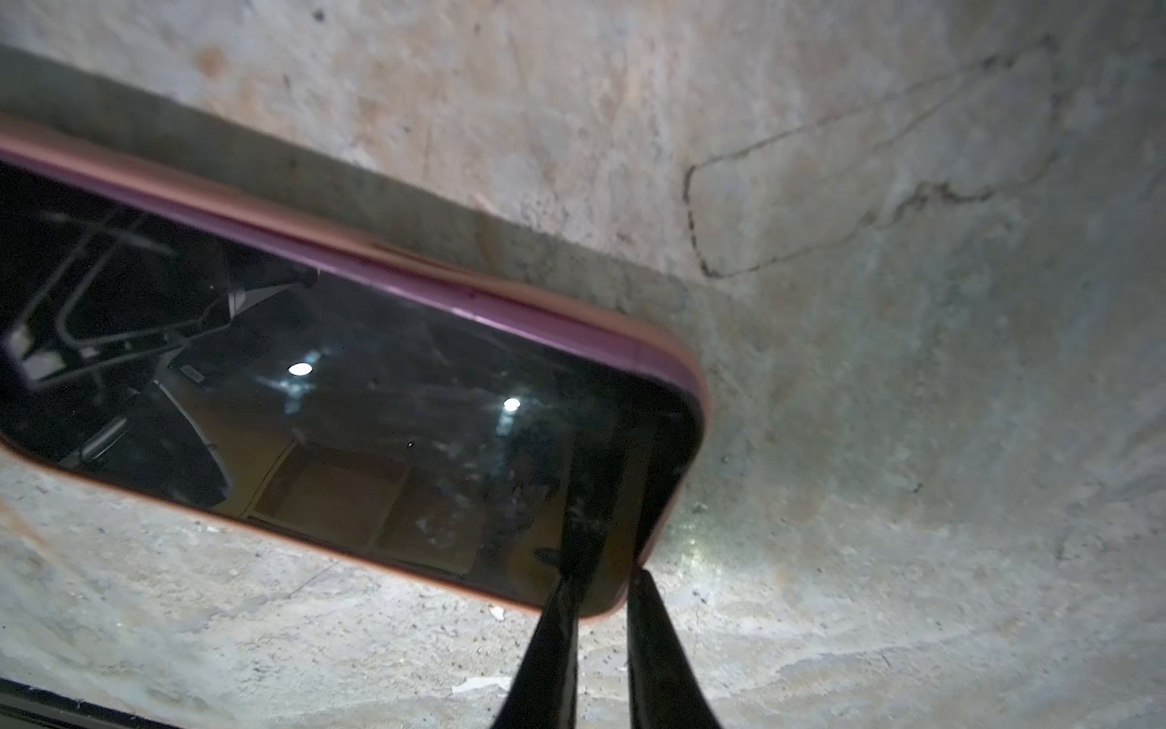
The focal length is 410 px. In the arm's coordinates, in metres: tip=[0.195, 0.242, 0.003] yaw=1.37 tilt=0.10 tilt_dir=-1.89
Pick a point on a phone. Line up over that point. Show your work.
Phone: at (410, 414)
Going straight down, the gripper lands at: (598, 553)
Offset right in the image ~ -0.034 m
Offset up in the image ~ 0.044 m
Image right, in the arm's axes = (cos(yaw), sin(yaw)) = (cos(1.37), sin(1.37)) = (0.199, 0.980)
Image up, in the arm's axes = (-sin(yaw), cos(yaw)) = (-0.980, 0.199)
Move = offset right * image right + offset up * image up = -0.034 * (0.199, 0.980) + 0.044 * (-0.980, 0.199) = (-0.050, -0.025) m
New position = tip + move = (0.195, 0.242) + (-0.050, -0.025) = (0.145, 0.217) m
Length of the move = sqrt((-0.050)**2 + (-0.025)**2) = 0.056 m
Lined up before the move (within 0.02 m)? 0.056 >= 0.02, so no
